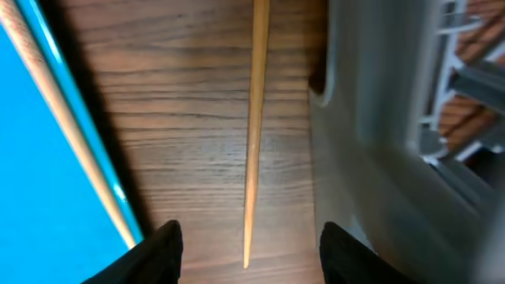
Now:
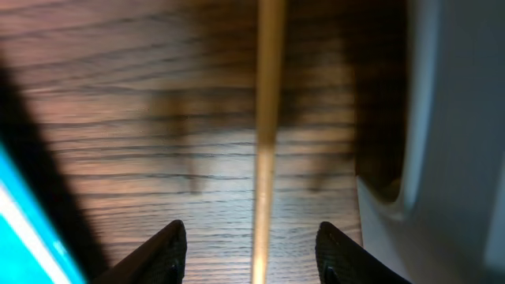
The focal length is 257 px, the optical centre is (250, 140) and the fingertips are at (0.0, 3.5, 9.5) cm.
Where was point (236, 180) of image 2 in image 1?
[234, 119]
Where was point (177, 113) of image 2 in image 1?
[194, 66]
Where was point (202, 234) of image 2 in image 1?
[208, 164]
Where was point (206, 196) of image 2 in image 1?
[212, 132]
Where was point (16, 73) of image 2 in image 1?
[80, 33]
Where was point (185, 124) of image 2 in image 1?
[199, 74]
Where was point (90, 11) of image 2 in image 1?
out of view
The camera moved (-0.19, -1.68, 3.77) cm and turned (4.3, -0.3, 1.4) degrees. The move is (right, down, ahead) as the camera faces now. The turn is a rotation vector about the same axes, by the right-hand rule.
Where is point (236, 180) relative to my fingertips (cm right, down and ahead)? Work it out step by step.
Same point in image 1: (234, 119)
Lens distortion: small
Without the rotation = (234, 119) rotated by (-4.3, 0.3, -1.4) degrees = (235, 139)
Parallax in y = 139 - 180 = -41 px
Pixels from centre = 139 - 140 = -1 px
Depth = (focal length * move down - pixels from centre * move ahead) / parallax = (257 * (-1.68) - (-1) * 3.77) / (-41) = (-431.76 - (-3.77)) / (-41) = -427.99 / (-41) = 10.4 cm
Right of the camera = (x - centre x) * depth / focal length = (236 - 250) * 10.4 / 257 = -0.6 cm
Down from the camera = (y - centre y) * depth / focal length = (180 - 140) * 10.4 / 257 = 1.6 cm
From the fingertips = (right, down, depth) - fingertips = (-0.6, 1.6, 10.4) - (0.0, 3.5, 9.5) = (-0.6, -1.9, 0.9) cm
Is that point where the fingertips would close? no
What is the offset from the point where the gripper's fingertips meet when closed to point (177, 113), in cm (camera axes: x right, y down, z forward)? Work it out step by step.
Same point in image 1: (194, 66)
Lens distortion: small
Without the rotation = (194, 66) rotated by (-4.3, 0.3, -1.4) degrees = (195, 88)
Parallax in y = 88 - 113 = -25 px
Pixels from centre = 88 - 140 = -52 px
Depth = (focal length * move down - pixels from centre * move ahead) / parallax = (257 * (-1.68) - (-52) * 3.77) / (-25) = (-431.76 - (-196.04)) / (-25) = -235.72 / (-25) = 9.4 cm
Right of the camera = (x - centre x) * depth / focal length = (177 - 250) * 9.4 / 257 = -2.7 cm
Down from the camera = (y - centre y) * depth / focal length = (113 - 140) * 9.4 / 257 = -1.0 cm
From the fingertips = (right, down, depth) - fingertips = (-2.7, -1.0, 9.4) - (0.0, 3.5, 9.5) = (-2.7, -4.5, -0.1) cm
Is that point where the fingertips would close? no
